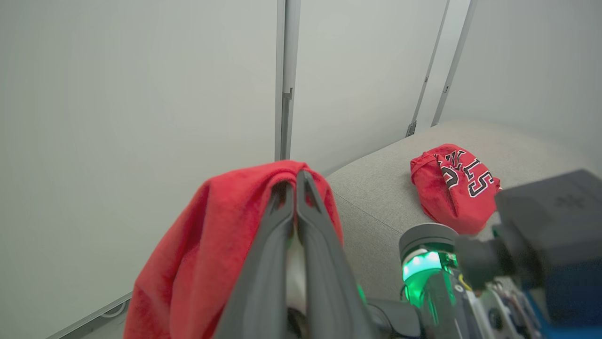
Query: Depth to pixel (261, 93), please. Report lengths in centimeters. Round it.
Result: Pixel (261, 93) is at a depth of 60 cm.
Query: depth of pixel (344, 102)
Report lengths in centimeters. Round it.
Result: From where the picture was taken, pixel (344, 102) is about 89 cm away.
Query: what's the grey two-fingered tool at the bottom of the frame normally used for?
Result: gripping and picking things up
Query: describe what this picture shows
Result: A grey gripper pinches a piece of red fabric in front of pale panels, with a crumpled red item with lettering on the grey surface behind and robot hardware with a green light at the lower right.
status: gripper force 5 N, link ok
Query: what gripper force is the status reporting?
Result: The gripper force is reported as 5 N.
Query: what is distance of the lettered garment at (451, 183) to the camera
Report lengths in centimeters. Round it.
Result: Measured from the camera, the lettered garment at (451, 183) is 39 cm away.
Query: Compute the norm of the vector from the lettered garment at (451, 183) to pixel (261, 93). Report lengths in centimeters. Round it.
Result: In the real scene, the lettered garment at (451, 183) and pixel (261, 93) are separated by 47 cm, point to point.
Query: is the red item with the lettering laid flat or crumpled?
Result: It's crumpled up in a bunch.
